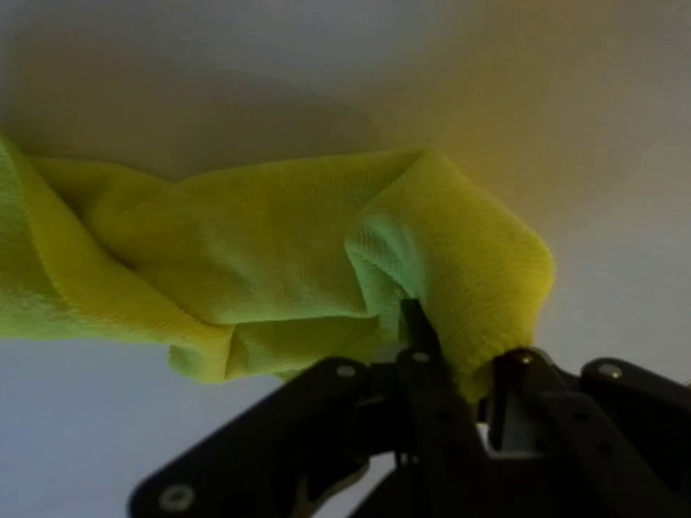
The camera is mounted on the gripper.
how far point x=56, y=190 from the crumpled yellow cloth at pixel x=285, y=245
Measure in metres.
0.109 m

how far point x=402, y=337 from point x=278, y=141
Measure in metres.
0.105 m

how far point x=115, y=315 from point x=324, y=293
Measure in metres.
0.085 m

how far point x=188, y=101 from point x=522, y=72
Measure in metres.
0.130 m

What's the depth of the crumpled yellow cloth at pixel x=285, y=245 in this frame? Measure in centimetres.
21.4 cm

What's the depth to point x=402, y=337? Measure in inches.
6.1 in

